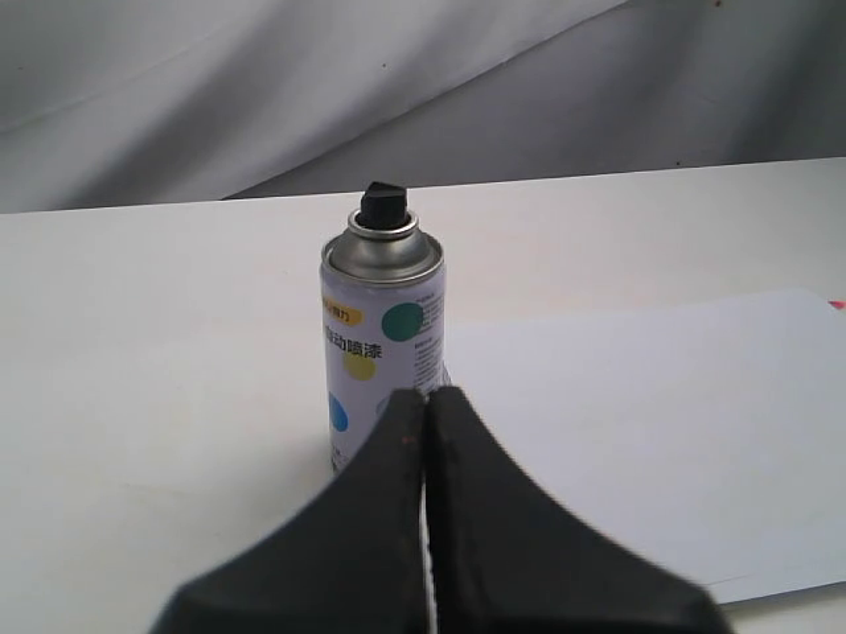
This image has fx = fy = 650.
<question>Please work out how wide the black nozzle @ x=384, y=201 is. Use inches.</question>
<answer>~0.8 in.</answer>
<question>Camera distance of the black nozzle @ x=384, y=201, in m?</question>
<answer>~0.282 m.</answer>
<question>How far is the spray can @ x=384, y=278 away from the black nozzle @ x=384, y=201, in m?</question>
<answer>~0.033 m.</answer>
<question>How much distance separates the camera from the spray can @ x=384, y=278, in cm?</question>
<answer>~28.1 cm.</answer>
